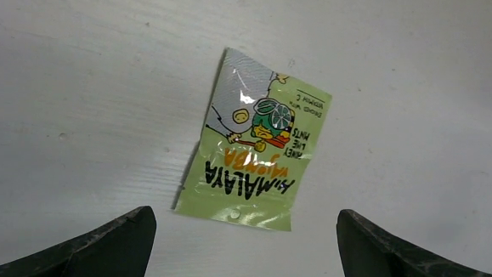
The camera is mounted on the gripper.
left or right for the green packet Right.
Determine the axial distance between the fingertips and the green packet. A rough figure will do. Spell it out. Three inches.
